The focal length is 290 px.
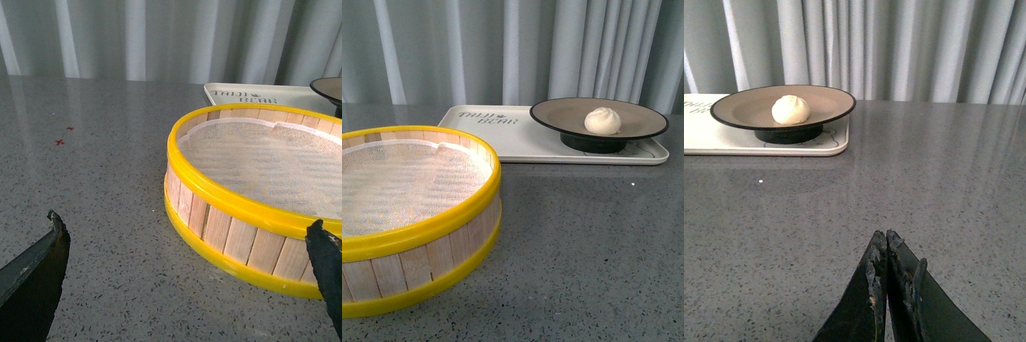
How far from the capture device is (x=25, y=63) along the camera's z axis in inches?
25.86

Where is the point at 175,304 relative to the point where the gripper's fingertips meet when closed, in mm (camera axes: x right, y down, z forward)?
(-3, 71, 91)

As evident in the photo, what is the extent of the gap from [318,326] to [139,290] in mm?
121

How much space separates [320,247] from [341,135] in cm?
28.8

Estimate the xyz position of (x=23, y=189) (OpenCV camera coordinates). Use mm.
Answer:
(-154, 19, 290)

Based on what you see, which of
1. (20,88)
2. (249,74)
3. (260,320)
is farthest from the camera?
(249,74)

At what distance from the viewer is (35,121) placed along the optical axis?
0.439 m

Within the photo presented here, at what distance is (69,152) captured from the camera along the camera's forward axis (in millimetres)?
363

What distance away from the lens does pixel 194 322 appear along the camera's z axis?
0.183m

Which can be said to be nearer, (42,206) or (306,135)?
(42,206)

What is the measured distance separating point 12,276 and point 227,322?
0.515 ft

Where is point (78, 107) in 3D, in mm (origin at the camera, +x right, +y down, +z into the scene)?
(-166, -115, 506)

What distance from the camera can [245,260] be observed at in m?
0.204

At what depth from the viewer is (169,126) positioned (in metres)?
0.452

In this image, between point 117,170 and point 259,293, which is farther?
point 117,170

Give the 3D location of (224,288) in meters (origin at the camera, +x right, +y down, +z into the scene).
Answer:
(0.039, 0.086, 0.207)

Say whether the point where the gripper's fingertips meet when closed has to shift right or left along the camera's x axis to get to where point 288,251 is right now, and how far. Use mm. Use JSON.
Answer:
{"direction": "right", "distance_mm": 70}

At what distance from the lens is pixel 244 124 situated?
1.194 feet

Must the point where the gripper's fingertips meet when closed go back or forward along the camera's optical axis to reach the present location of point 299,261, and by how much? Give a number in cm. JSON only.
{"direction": "forward", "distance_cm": 8.6}

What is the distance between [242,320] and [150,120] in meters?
0.345

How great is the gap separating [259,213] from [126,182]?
0.168 m

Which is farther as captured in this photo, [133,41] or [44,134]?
[133,41]

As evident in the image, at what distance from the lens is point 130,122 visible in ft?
1.502

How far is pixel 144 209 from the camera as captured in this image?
0.907 ft

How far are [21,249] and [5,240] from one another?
1.9 cm

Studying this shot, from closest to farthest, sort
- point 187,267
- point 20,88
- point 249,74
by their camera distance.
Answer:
1. point 187,267
2. point 20,88
3. point 249,74

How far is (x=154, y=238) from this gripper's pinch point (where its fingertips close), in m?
0.149
